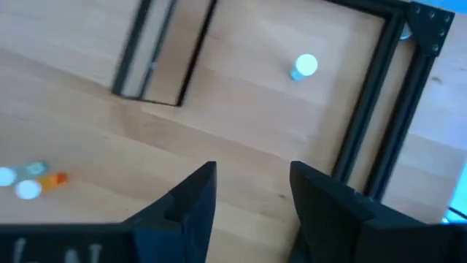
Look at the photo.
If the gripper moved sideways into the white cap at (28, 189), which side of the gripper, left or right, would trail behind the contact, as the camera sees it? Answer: Right
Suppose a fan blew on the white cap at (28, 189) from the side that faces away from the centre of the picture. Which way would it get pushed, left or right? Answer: Right
